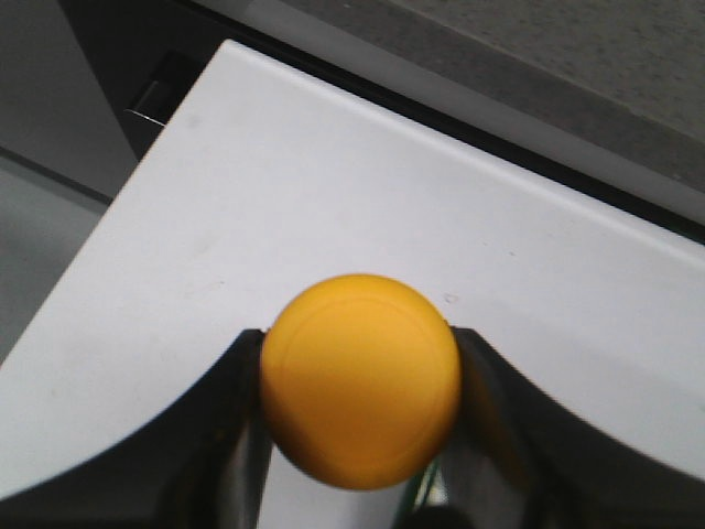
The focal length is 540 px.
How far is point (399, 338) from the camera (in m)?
0.10
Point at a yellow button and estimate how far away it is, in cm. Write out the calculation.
Pixel: (360, 360)
Edges: (360, 274), (360, 488)
Size in pixels = 488 - 274 = 214 px
True size ~ 4.0 cm
Distance from the camera = focal length * true size / size in pixels = 540 * 4.0 / 214 = 10.1 cm
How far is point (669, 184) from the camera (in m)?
0.36
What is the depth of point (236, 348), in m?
0.11
